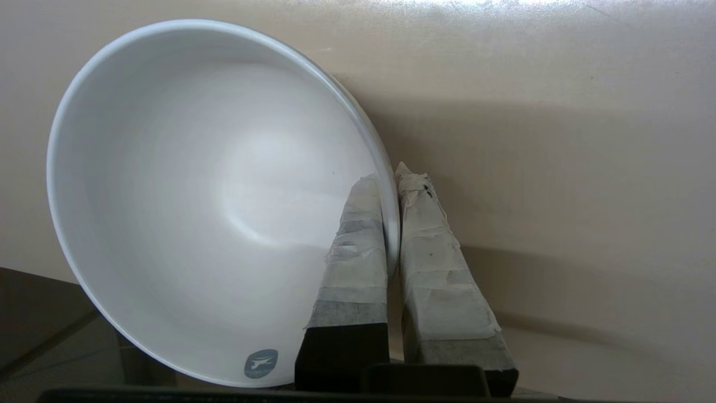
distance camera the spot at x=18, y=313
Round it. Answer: I'd estimate 98cm.
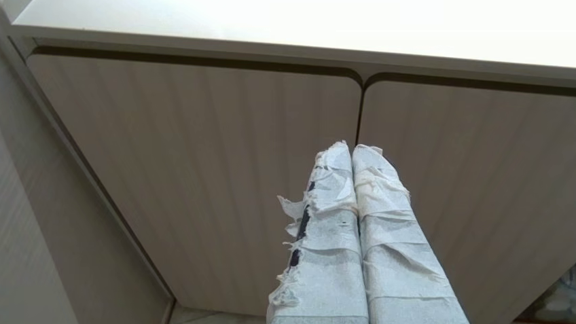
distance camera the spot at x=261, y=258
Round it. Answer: I'd estimate 93cm.
